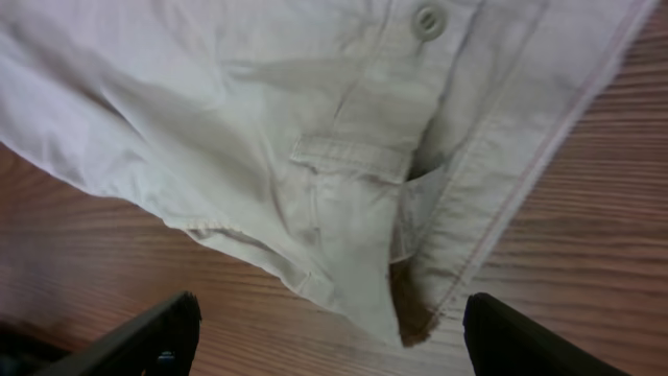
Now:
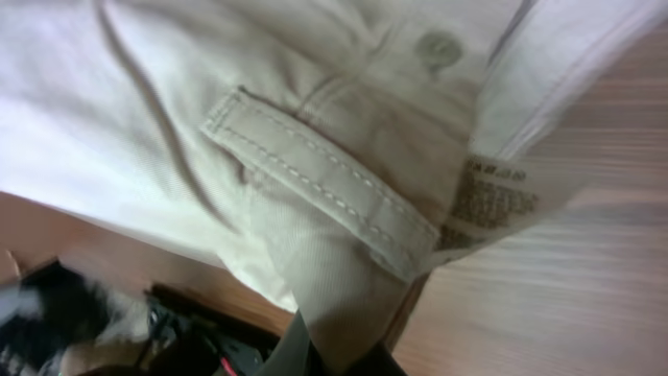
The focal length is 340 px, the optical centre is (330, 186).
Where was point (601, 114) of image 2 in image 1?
[449, 139]
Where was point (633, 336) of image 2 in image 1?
hidden
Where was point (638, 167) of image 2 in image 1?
[475, 188]
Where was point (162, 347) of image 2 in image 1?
out of view
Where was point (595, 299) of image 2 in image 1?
[448, 312]
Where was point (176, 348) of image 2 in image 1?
out of view
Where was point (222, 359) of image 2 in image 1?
out of view
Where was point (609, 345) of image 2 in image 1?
[459, 358]
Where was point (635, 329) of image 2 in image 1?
hidden
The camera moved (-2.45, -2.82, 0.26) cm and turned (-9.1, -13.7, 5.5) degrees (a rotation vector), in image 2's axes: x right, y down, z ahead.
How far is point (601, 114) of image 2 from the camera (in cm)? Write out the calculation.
Match in image 1: (449, 139)
Lens distortion: small
With the camera's turn undone = (449, 139) rotated by (9.1, 13.7, -5.5) degrees = (549, 55)
Shift in y = 55 - 114 = -59 px
Pixels from centre = 55 - 186 = -131 px
Depth = (focal length * move down - pixels from centre * move ahead) / shift = (340 * (-2.82) - (-131) * 0.26) / (-59) = (-958.8 - (-34.06)) / (-59) = -924.74 / (-59) = 15.7 cm
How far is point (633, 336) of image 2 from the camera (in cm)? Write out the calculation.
Match in image 1: hidden, so can't triangulate
Depth by eye ≈ 18.9 cm
